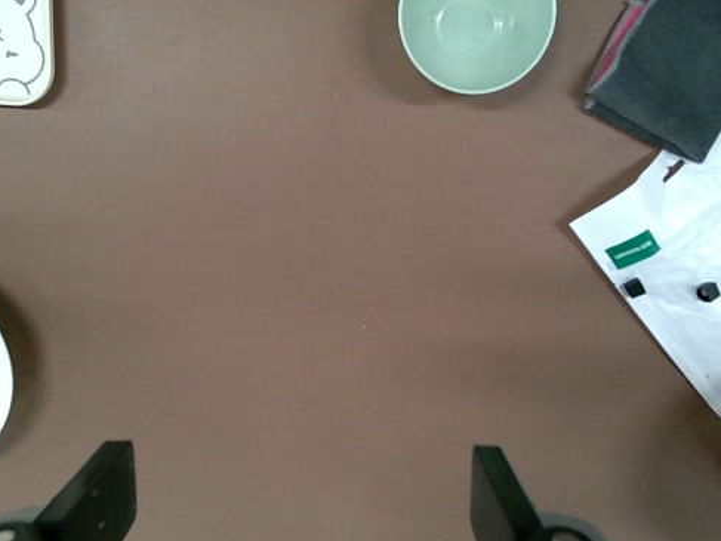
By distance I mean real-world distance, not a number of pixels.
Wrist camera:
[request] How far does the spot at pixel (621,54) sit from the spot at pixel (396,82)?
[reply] 18.7cm
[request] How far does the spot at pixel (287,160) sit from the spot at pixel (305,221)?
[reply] 5.8cm
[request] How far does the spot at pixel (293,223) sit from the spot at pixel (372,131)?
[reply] 11.0cm
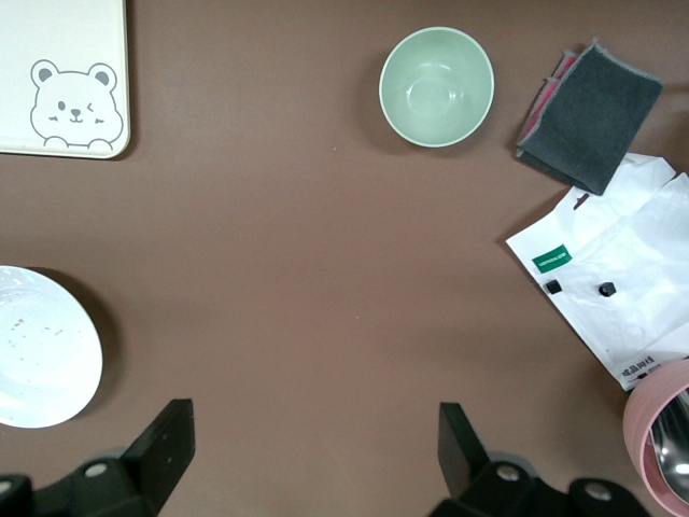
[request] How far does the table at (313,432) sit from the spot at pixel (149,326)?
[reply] 27.0cm
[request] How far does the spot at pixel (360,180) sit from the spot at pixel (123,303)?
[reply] 35.7cm
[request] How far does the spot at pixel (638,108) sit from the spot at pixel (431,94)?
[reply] 23.8cm
